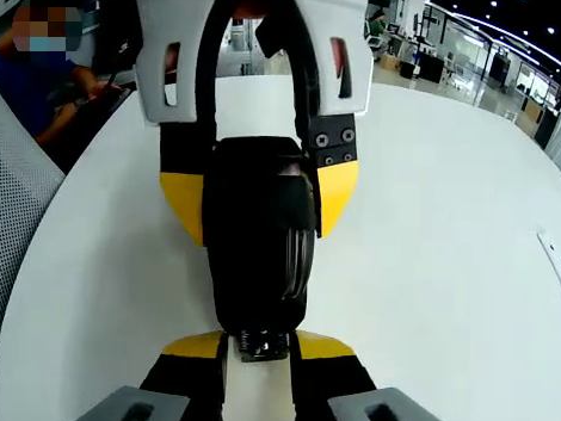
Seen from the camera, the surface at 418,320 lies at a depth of 0.14m.
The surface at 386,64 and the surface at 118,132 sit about 4.64m from each other.
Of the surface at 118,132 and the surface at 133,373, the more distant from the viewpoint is the surface at 118,132.
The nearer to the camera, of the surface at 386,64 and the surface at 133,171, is the surface at 133,171.
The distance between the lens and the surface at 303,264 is 0.10m.
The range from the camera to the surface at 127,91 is 0.69m.
